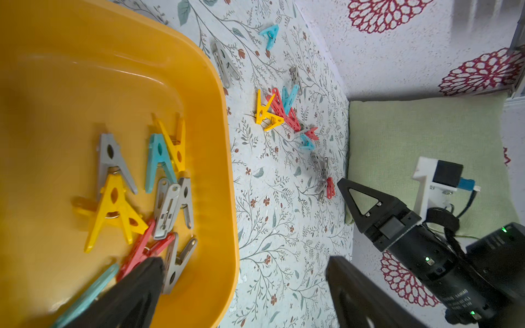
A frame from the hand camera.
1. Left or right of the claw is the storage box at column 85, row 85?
left
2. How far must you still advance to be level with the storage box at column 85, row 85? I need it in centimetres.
9.5 cm
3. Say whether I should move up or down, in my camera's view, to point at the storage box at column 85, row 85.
up
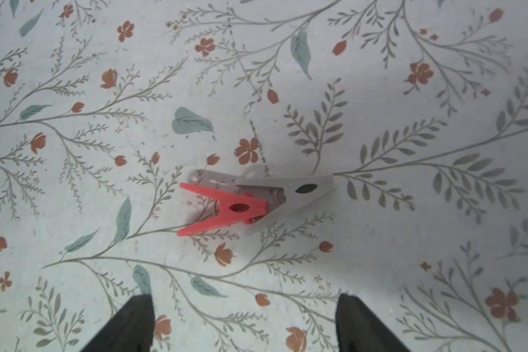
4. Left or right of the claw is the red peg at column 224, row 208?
left
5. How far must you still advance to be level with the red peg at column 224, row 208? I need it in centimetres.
6.4 cm
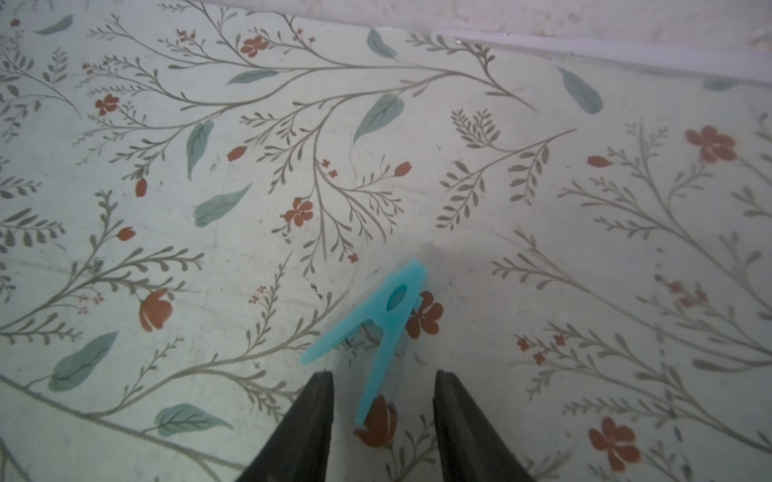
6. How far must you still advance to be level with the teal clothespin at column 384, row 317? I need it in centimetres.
1.4 cm
